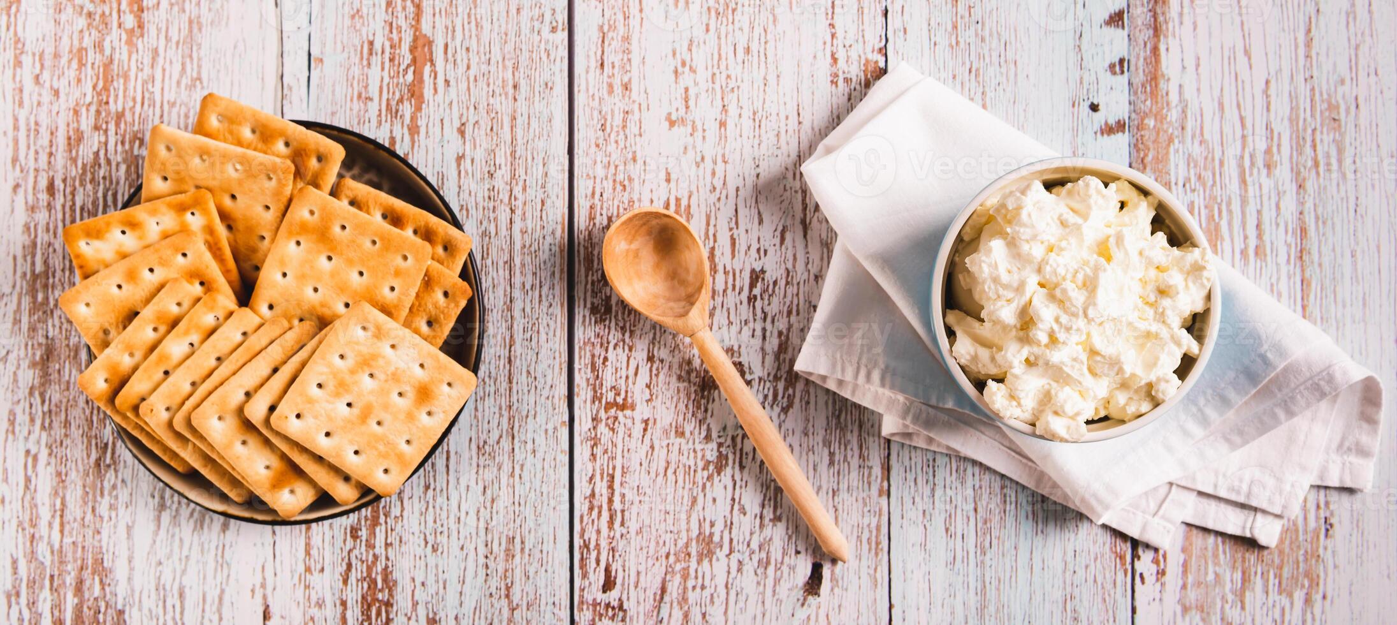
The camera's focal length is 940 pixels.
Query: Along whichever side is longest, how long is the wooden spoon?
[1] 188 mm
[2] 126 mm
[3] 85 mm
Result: [1]
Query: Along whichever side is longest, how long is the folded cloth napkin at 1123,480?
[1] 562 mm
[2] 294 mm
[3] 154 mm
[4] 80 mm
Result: [2]
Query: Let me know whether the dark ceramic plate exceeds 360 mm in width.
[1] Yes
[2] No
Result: [2]
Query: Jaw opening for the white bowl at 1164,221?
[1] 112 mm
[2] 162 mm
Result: [1]
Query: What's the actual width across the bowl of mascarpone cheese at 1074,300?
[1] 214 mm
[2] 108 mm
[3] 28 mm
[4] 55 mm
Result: [2]
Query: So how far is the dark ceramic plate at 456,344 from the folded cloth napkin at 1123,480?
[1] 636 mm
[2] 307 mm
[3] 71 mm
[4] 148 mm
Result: [2]
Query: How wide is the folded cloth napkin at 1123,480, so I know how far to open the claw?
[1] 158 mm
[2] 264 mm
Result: [1]
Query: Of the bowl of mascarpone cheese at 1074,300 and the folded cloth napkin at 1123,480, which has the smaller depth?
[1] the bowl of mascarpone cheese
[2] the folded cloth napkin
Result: [1]
